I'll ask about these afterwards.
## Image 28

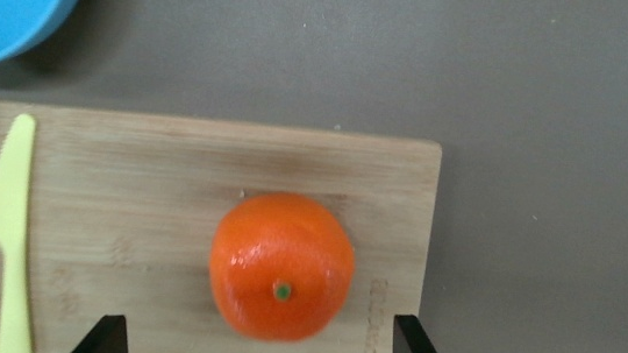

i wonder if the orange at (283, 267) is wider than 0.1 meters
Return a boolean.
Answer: False
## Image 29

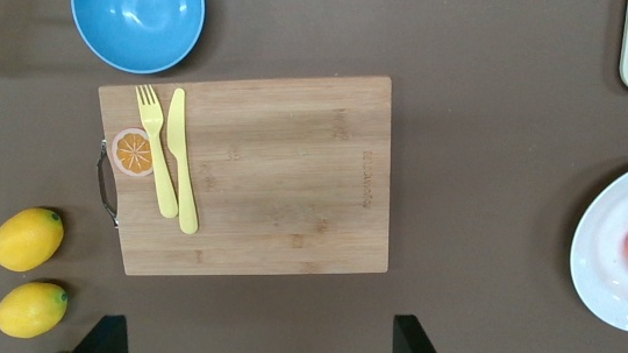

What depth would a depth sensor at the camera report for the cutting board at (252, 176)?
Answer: 0.530 meters
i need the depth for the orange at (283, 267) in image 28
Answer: 0.209 meters
